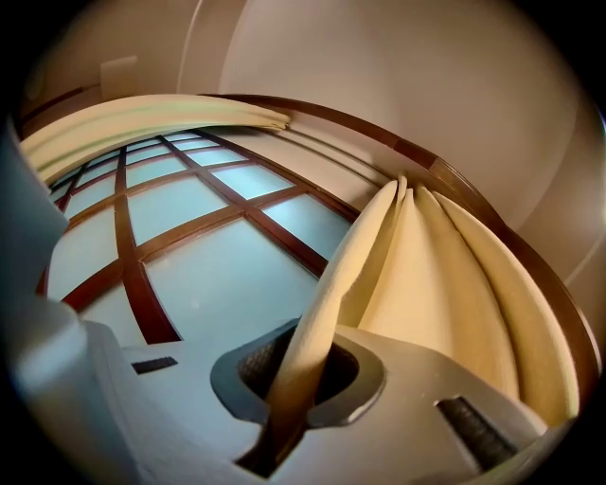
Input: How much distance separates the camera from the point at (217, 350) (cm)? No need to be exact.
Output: about 13 cm
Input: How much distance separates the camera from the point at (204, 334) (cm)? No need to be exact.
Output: about 14 cm
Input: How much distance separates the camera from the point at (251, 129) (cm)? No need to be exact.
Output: about 95 cm
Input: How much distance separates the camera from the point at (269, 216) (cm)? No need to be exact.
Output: about 33 cm
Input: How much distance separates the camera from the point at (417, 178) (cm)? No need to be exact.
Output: about 50 cm
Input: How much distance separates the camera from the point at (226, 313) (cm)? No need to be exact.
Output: about 17 cm
